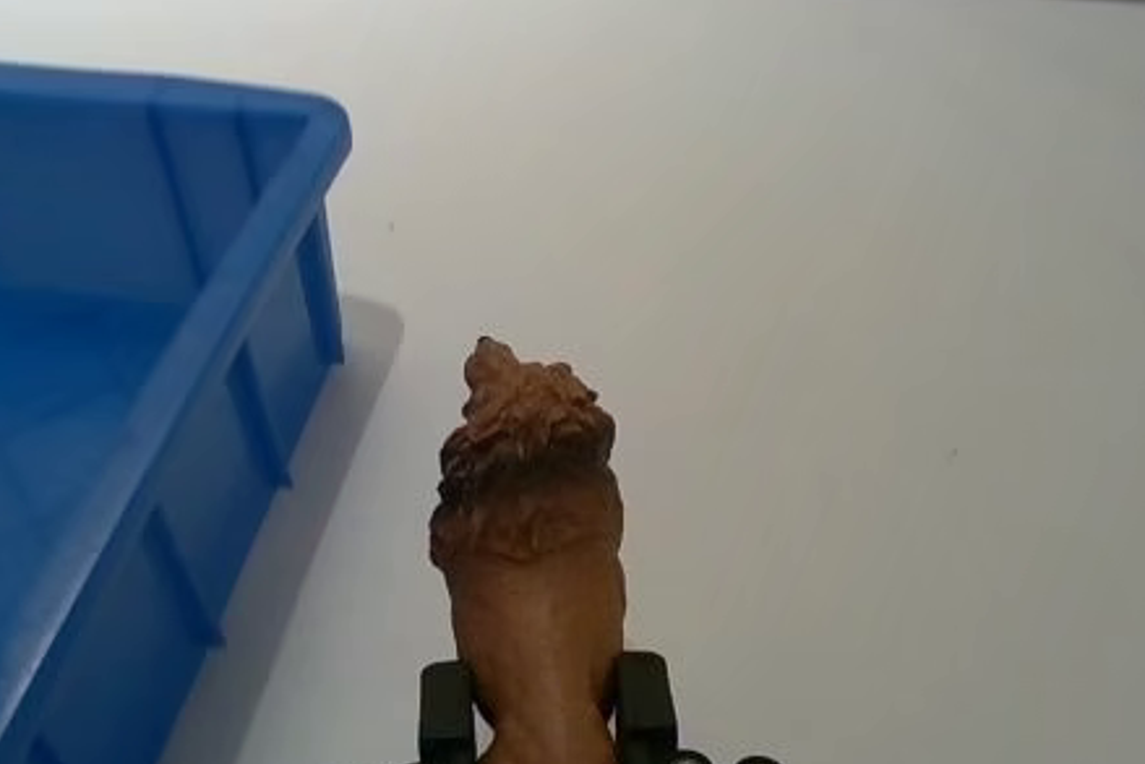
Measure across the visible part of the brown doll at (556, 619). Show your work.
Real size ≈ 2.8 cm
Edges: (452, 619), (624, 619)
Size in the image = 624 − 452 = 172 px
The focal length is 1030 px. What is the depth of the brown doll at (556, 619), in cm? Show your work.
Depth = focal length × real size ÷ size in the image = 1030 × 2.8 ÷ 172 = 16.8 cm
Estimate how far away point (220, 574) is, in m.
0.23
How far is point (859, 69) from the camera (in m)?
0.40
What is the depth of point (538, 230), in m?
0.34
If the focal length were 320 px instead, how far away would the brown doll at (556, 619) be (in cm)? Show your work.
Depth = focal length × real size ÷ size in the image = 320 × 2.8 ÷ 172 = 5.2 cm
